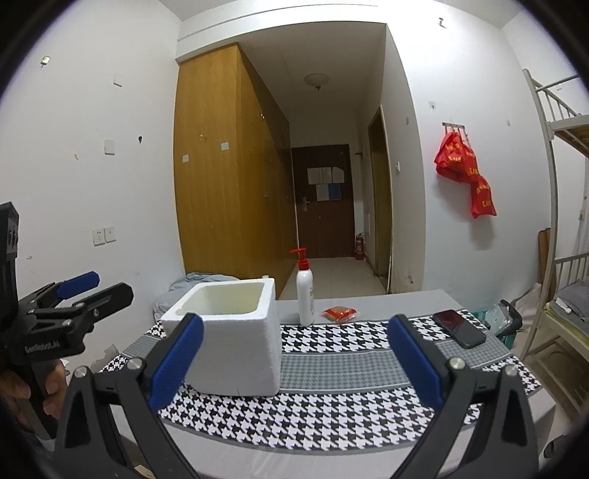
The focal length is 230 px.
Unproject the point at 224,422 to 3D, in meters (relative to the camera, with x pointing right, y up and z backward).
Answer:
(-0.113, -0.273, -0.271)

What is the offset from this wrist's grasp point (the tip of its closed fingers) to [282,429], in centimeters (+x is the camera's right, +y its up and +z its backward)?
(-1.9, -23.0, -13.1)

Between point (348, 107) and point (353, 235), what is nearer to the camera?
point (348, 107)

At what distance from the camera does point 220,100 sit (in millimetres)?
1423

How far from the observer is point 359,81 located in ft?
7.113

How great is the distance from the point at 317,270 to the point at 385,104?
2.539 metres

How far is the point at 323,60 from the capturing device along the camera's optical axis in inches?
68.53

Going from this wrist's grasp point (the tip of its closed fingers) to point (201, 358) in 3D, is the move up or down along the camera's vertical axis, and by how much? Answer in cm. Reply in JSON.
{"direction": "down", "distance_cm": 13.5}

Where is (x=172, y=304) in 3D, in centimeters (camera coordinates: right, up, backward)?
(-80.7, -34.9, -129.8)

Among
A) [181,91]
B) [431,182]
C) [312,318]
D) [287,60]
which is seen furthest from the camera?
[287,60]

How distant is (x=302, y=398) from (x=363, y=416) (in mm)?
109

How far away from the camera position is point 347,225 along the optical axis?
13.226 feet

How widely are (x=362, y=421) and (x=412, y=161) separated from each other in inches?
65.82

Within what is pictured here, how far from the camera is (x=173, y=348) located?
0.256 feet

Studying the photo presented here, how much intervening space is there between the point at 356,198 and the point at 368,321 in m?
3.651

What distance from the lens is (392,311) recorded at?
1.914ft

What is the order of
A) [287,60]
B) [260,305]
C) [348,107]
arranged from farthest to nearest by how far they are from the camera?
1. [348,107]
2. [287,60]
3. [260,305]

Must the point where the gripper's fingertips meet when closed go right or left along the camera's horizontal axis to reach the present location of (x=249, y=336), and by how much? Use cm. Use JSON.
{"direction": "left", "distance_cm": 6.6}

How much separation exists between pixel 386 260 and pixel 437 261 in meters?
1.517

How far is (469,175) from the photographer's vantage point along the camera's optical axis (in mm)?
1082

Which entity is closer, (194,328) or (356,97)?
(194,328)

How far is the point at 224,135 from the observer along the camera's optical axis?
1483 millimetres

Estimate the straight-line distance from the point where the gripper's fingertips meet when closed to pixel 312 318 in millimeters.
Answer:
468

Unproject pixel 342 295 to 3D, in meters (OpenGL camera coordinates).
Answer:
(0.550, -0.511, -2.538)

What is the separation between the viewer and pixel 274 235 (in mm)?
2543

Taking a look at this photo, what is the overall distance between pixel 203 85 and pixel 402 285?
2489mm

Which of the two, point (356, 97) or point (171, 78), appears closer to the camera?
point (171, 78)
